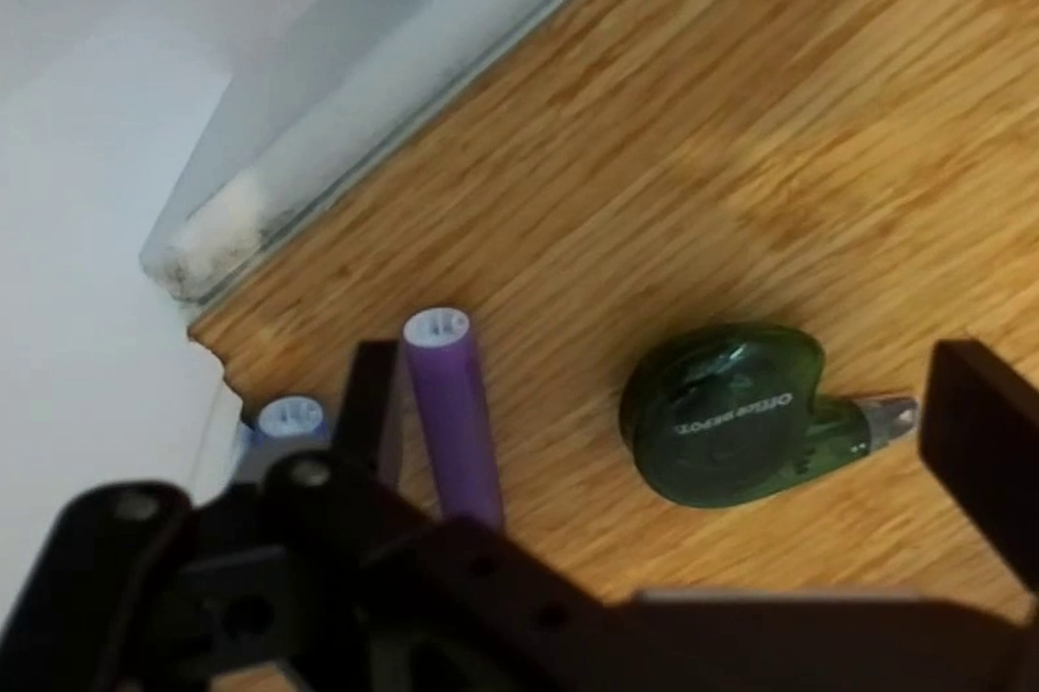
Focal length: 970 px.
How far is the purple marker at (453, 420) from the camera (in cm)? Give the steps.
True span ≈ 1.6 cm
Endpoints: (423, 427), (487, 414)
Span in pixels = √((487 - 423)² + (427 - 414)²) = 65 px
Distance from the camera = focal length · true span / span in pixels = 970 · 1.6 / 65 = 23.9 cm
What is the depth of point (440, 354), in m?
0.231
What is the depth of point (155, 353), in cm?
23.0
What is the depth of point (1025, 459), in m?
0.131
